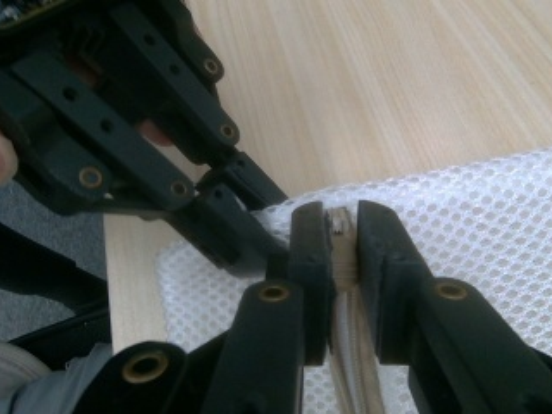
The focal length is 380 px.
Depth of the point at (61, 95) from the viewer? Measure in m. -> 0.099 meters
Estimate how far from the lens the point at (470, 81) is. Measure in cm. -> 16.3 centimeters
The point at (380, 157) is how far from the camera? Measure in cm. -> 16.3 centimeters
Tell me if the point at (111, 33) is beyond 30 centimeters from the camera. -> nope
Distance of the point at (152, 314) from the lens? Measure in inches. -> 6.5 inches
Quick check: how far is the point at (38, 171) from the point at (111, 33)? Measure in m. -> 0.046 meters
